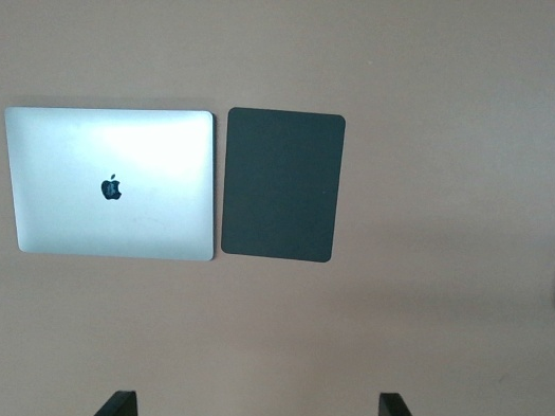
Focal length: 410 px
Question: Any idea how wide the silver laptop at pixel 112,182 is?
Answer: The estimated width of the silver laptop at pixel 112,182 is 21.0 cm.

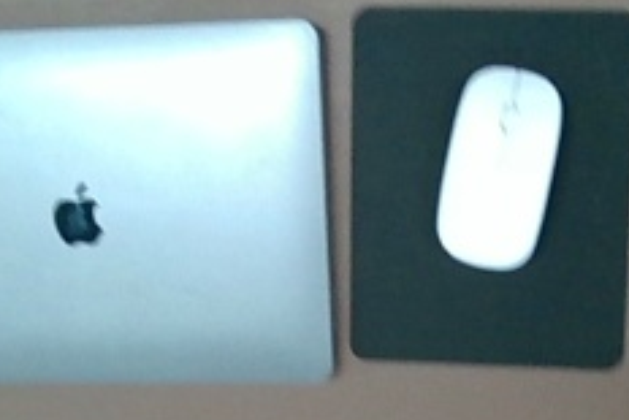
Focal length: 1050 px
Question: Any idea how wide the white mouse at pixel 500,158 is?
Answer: The estimated width of the white mouse at pixel 500,158 is 6.2 cm.

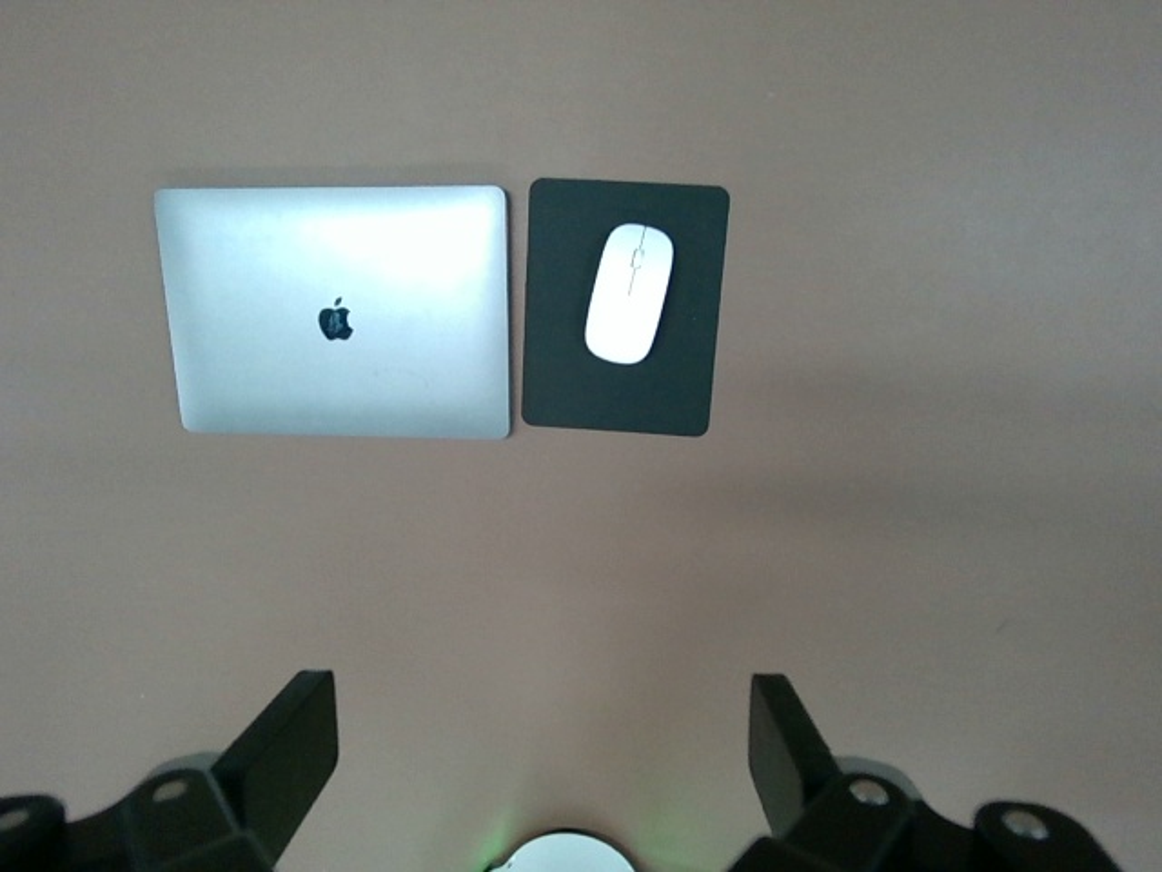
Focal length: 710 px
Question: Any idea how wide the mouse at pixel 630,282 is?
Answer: The estimated width of the mouse at pixel 630,282 is 6.0 cm.

